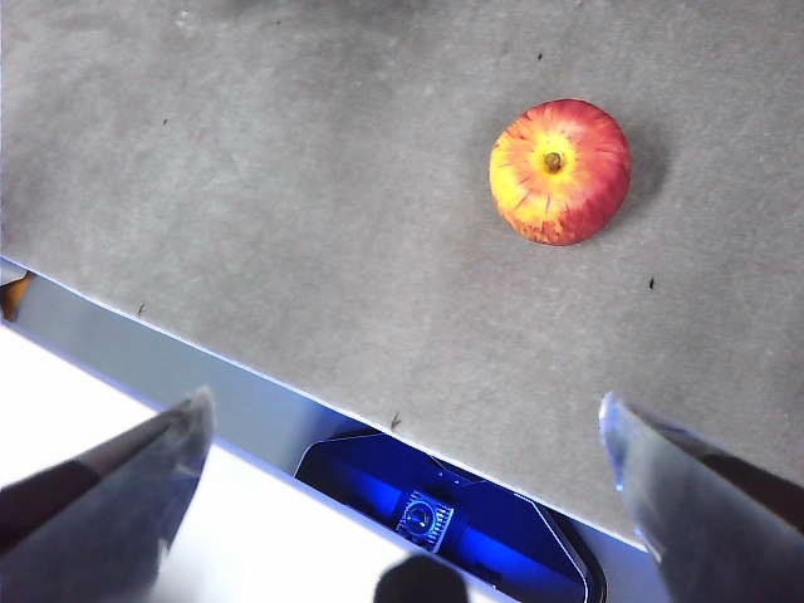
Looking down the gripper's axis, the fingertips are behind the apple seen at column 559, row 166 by 16.7 cm.
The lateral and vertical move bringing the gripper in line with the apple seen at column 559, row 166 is 7.3 cm to the right and 3.3 cm up.
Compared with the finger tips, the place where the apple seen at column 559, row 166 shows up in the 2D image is higher.
